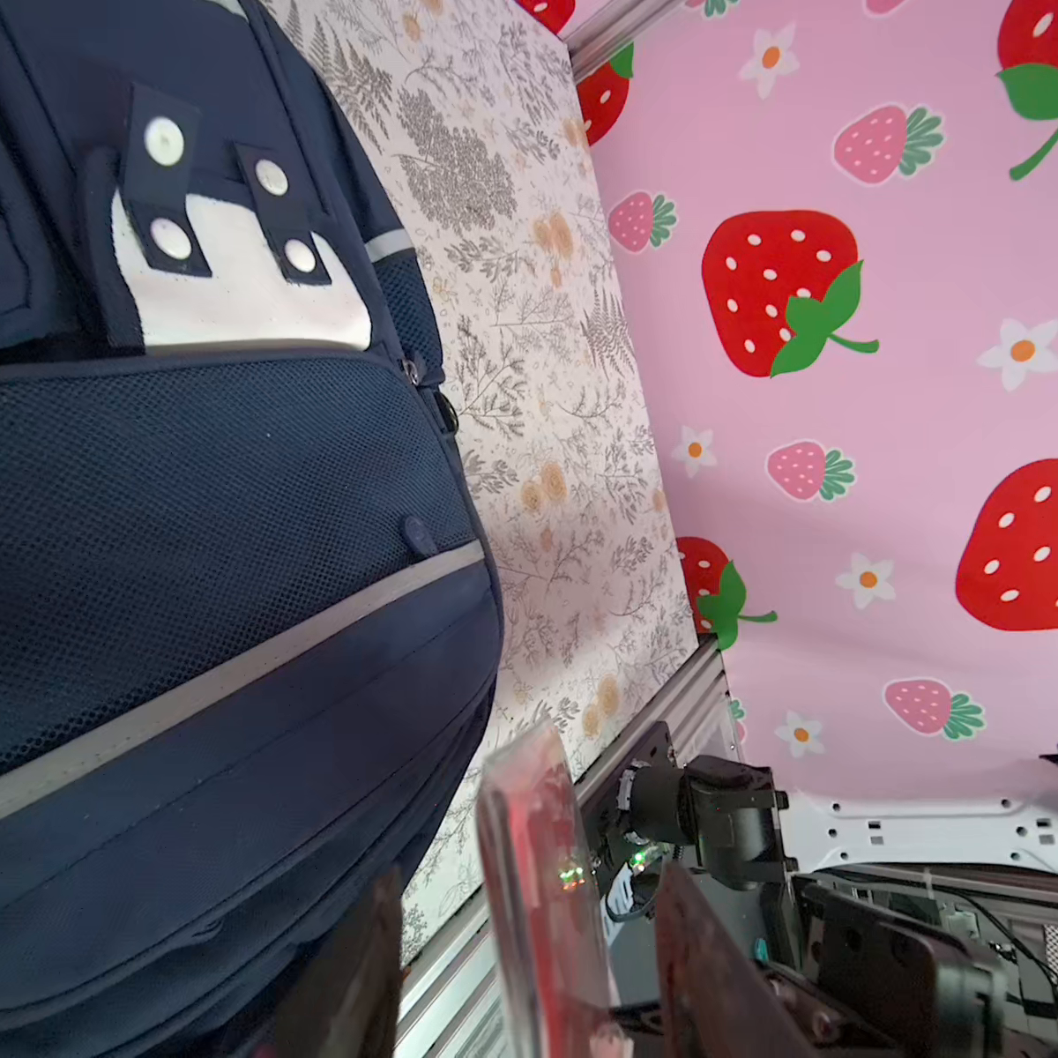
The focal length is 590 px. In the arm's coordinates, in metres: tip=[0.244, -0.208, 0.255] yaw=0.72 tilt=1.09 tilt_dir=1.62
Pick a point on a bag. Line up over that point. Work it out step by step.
Bag: at (108, 626)
Where the gripper would land: (170, 832)
Gap right in the picture: about -0.026 m
Gap up in the picture: about 0.056 m
Picture right, in the arm's axes = (cos(yaw), sin(yaw)) = (cos(0.72), sin(0.72)) = (0.752, 0.659)
Picture up, in the arm's axes = (-sin(yaw), cos(yaw)) = (-0.659, 0.752)
Move = gap right * picture right + gap up * picture up = -0.026 * (0.752, 0.659) + 0.056 * (-0.659, 0.752) = (-0.056, 0.025) m
Target = tip + move = (0.244, -0.208) + (-0.056, 0.025) = (0.188, -0.183) m
Length of the move = sqrt((-0.056)^2 + 0.025^2) = 0.061 m
Lined up before the move (within 0.02 m)? 0.061 >= 0.02, so no
